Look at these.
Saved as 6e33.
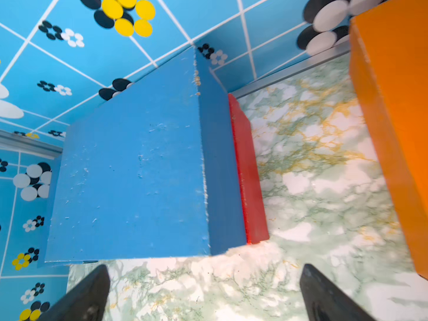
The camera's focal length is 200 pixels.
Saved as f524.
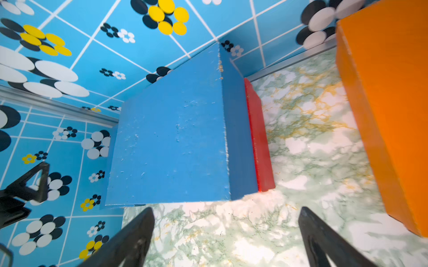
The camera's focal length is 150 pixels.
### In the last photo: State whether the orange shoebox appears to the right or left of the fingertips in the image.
right

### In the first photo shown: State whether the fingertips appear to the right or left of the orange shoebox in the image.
left

